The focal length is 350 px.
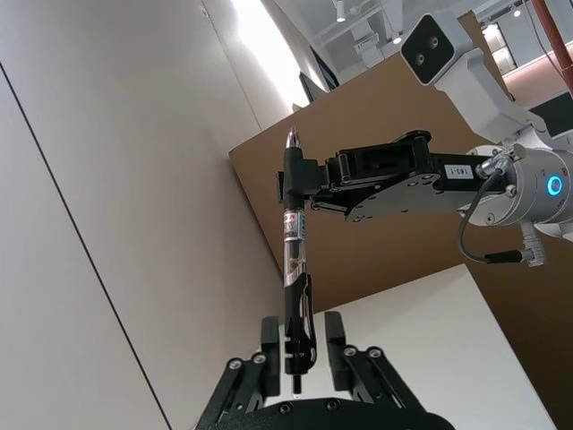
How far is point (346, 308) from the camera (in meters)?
0.90

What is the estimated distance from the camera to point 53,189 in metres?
0.53

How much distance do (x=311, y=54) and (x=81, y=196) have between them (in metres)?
3.11

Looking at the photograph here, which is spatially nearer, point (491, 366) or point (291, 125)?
point (491, 366)

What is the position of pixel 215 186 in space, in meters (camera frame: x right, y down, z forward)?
(-0.194, -0.061, 0.948)

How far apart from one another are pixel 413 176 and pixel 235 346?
2.188 ft

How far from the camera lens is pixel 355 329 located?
743mm

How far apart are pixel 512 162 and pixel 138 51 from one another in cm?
89.6

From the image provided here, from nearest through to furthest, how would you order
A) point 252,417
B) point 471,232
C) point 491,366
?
point 252,417, point 491,366, point 471,232

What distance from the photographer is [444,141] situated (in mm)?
832

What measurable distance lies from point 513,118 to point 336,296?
2.587 ft

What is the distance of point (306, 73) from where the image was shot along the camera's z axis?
8.752ft

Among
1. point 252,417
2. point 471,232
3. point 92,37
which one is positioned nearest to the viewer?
point 252,417

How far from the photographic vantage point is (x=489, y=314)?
59.7 centimetres

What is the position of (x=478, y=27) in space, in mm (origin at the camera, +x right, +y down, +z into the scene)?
(417, -398, 763)

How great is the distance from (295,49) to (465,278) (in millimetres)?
2313

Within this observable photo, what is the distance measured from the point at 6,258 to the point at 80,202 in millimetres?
146

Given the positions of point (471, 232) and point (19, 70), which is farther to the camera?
point (471, 232)

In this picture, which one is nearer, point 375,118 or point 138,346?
point 138,346

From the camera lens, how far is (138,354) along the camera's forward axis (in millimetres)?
546

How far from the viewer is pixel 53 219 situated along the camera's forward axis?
1.672ft

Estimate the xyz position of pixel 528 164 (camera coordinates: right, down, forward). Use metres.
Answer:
(0.164, -0.031, 0.238)

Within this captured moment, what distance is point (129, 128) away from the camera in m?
0.73
